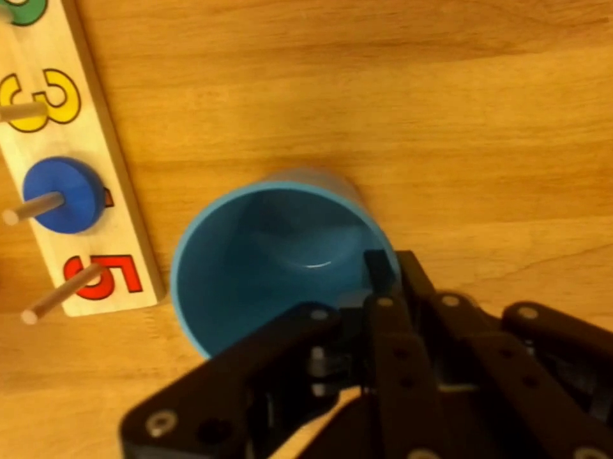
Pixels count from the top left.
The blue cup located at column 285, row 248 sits 9.2 inches from the camera.
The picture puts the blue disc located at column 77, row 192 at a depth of 8.8 inches.
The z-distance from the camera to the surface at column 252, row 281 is 8.4 inches.
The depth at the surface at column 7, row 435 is 12.0 inches.
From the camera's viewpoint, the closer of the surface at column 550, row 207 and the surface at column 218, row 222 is the surface at column 218, row 222.
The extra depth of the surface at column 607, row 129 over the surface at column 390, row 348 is 4.1 inches.
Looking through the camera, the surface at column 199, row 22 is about 8.3 inches away.
